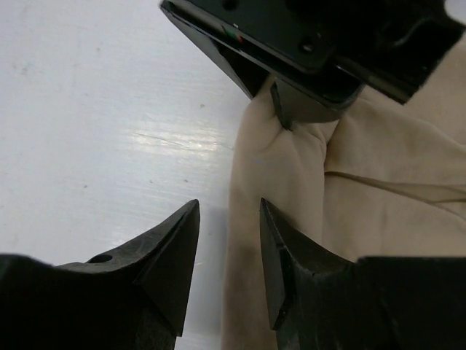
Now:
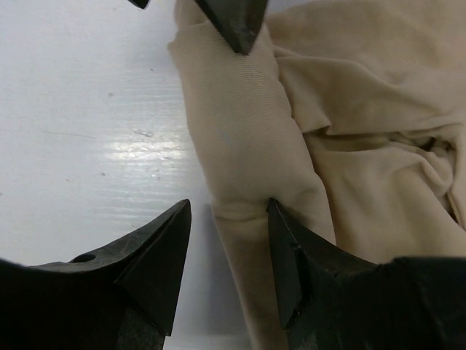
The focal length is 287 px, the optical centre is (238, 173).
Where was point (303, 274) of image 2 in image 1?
on the gripper
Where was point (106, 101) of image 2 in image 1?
[198, 112]
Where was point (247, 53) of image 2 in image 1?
moved
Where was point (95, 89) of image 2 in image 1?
[189, 98]
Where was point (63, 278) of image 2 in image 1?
on the gripper
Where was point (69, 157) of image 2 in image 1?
[156, 160]
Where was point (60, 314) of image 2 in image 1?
on the gripper
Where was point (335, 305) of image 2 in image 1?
on the gripper
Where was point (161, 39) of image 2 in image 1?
hidden
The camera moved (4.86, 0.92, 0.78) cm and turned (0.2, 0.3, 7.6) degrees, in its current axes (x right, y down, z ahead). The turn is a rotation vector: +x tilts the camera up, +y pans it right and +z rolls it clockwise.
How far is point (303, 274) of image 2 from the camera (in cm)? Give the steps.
Same point in image 1: it moves with the camera, so can't triangulate
Depth by eye ~ 7.0 cm
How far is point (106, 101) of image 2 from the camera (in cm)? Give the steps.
Same point in image 1: (198, 112)
Lens distortion: small
Corrected for the turn = (198, 112) rotated by (-0.2, -0.3, -7.6) degrees = (189, 119)
Shift in x = 189 - 106 = 83 px
Pixels from centre = 189 - 238 = -49 px
Depth = (focal length * move right - pixels from centre * move ahead) / shift = (287 * 4.86 - (-49) * 0.78) / 83 = (1394.82 - (-38.22)) / 83 = 1433.04 / 83 = 17.3 cm
